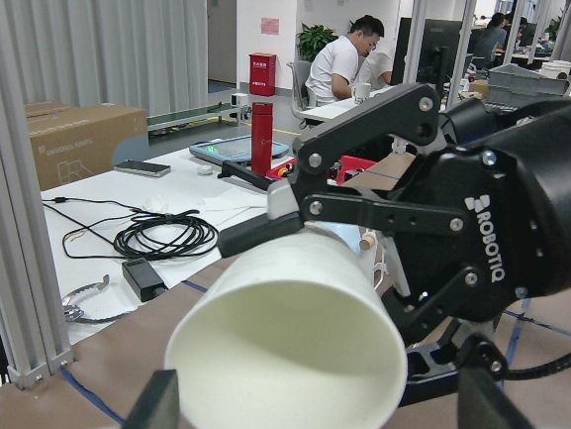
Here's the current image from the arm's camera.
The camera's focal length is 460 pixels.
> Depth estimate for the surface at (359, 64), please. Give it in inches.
About 117.3 inches.
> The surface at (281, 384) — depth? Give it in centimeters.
About 17.9 centimeters.
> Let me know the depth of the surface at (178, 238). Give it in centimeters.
About 101.0 centimeters.
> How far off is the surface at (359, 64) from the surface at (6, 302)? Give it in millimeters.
About 2832 millimeters.
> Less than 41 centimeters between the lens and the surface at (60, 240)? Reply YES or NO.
NO.
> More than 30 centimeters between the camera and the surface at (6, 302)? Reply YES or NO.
YES.
